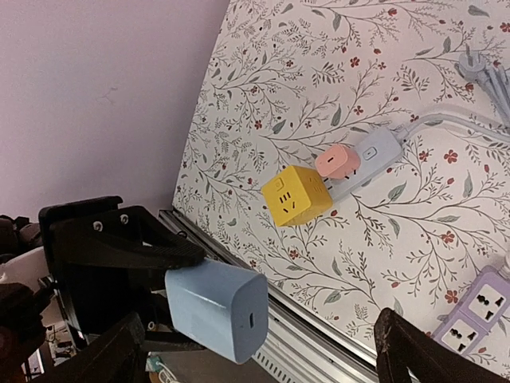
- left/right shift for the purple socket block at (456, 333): 226 mm to the right
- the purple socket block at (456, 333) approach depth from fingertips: 69 mm
